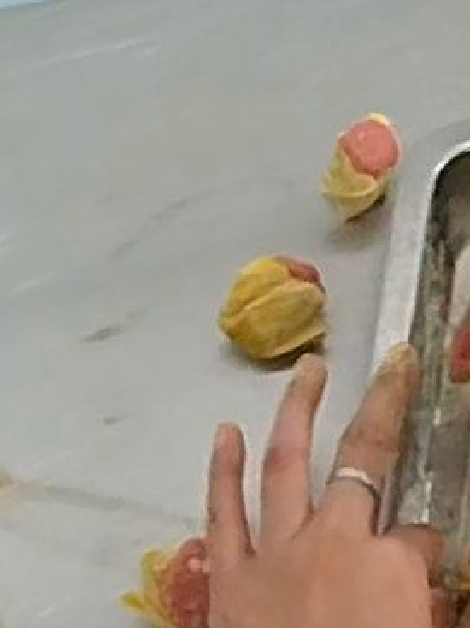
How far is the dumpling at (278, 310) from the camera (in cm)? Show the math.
Opposite edges: (272, 255), (272, 365)
True size ≈ 4.6 cm
Apparent size = 365 − 255 = 110 px
Focal length ≈ 1180 px
Distance = focal length × true size / apparent size = 1180 × 4.6 / 110 = 49.3 cm
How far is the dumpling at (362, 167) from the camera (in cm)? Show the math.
Opposite edges: (383, 115), (340, 219)
True size ≈ 5.1 cm
Apparent size = √((383 − 340)² + (219 − 115)²) = 113 px
Distance = focal length × true size / apparent size = 1180 × 5.1 / 113 = 53.3 cm
